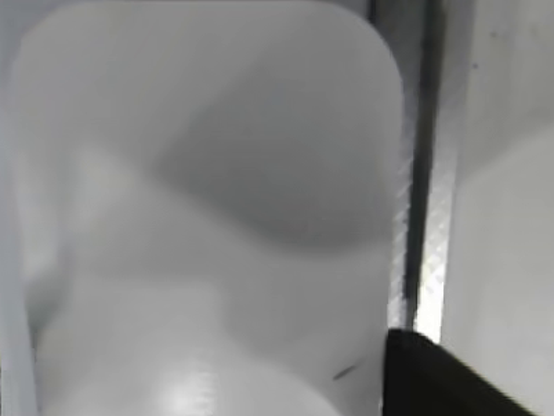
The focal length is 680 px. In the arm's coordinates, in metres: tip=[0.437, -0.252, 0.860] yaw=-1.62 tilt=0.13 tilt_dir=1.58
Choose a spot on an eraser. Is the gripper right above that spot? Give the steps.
Eraser: at (212, 303)
Going straight down, the gripper lands at: (186, 372)
Offset right in the image ≈ 0.004 m
Offset up in the image ≈ 0.013 m
Image right, in the arm's axes = (cos(yaw), sin(yaw)) = (cos(-1.62), sin(-1.62)) = (-0.049, -0.999)
Image up, in the arm's axes = (-sin(yaw), cos(yaw)) = (0.999, -0.049)
Move = offset right · image right + offset up · image up = 0.004 · (-0.049, -0.999) + 0.013 · (0.999, -0.049) = (0.013, -0.005) m
Goal = tip + move = (0.437, -0.252) + (0.013, -0.005) = (0.450, -0.257) m
Distance to move = √(0.013² + (-0.005)²) = 0.014 m
Lined up (within 0.02 m)? 0.014 < 0.02, so yes
